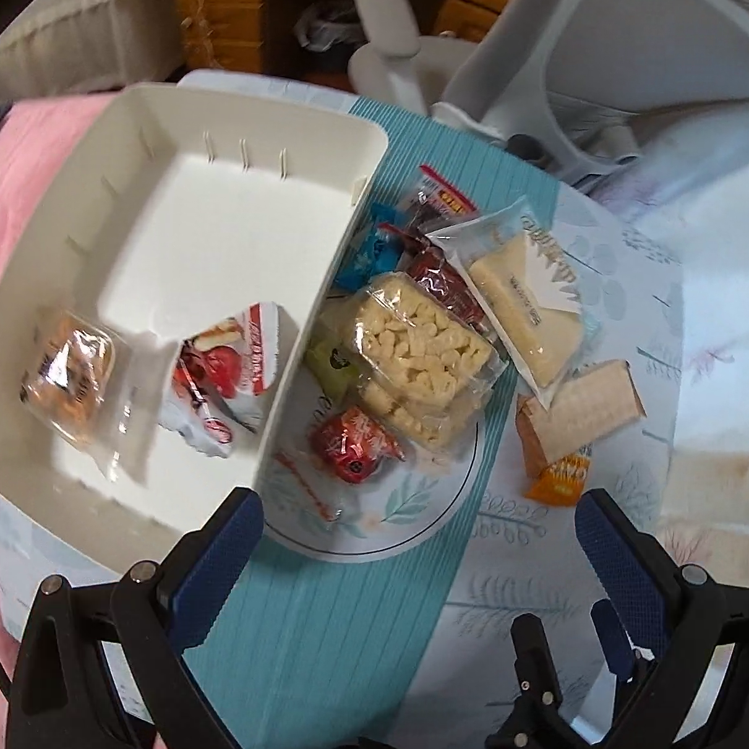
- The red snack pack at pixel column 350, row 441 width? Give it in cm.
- about 4.4 cm
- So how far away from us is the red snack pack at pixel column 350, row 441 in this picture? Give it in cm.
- about 24.1 cm
